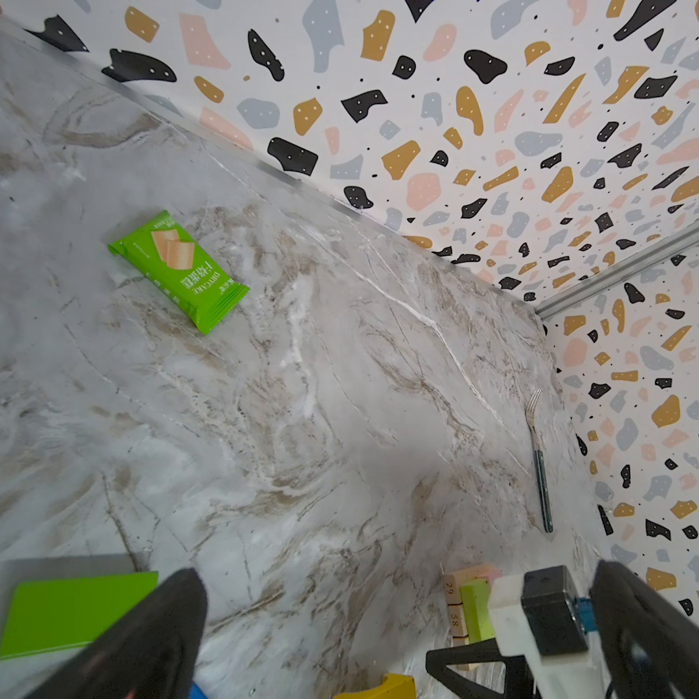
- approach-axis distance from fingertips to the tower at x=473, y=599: 18.4 cm
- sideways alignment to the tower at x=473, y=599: 7.3 cm right
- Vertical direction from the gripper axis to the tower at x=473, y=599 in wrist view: down
